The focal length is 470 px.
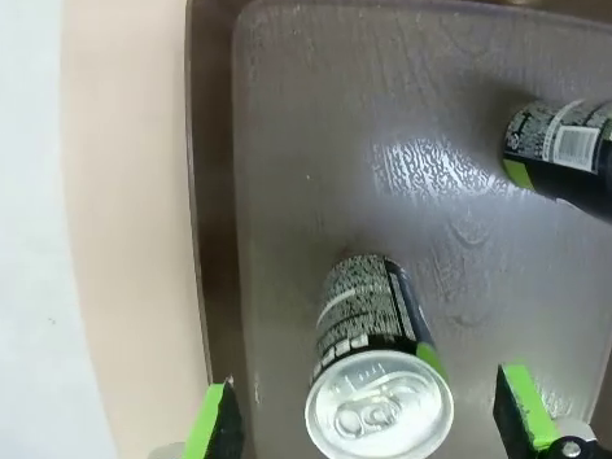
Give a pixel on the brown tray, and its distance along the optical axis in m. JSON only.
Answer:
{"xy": [211, 186], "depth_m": 0.244}

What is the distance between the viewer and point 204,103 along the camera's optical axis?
0.752 ft

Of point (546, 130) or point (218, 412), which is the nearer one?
point (218, 412)

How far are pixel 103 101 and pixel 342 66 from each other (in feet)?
0.451

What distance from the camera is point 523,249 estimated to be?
0.847 ft

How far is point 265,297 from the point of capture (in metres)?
0.272

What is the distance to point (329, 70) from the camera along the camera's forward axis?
23.9cm

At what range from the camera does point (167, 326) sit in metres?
0.281

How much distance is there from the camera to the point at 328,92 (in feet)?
0.794

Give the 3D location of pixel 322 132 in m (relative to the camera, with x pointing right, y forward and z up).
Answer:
(0.008, 0.247, 0.052)

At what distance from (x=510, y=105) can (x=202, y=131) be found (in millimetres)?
166

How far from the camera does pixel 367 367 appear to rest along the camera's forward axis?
0.490 ft

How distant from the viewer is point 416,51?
234mm

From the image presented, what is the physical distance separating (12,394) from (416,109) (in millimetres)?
359

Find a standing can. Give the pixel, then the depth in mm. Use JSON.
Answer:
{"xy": [367, 315], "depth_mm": 175}

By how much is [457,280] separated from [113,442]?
0.896ft

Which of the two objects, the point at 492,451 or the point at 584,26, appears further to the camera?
the point at 492,451

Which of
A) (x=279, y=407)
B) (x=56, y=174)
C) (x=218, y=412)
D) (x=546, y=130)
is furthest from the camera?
(x=279, y=407)

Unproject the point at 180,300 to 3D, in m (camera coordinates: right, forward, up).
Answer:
(-0.076, 0.276, -0.042)
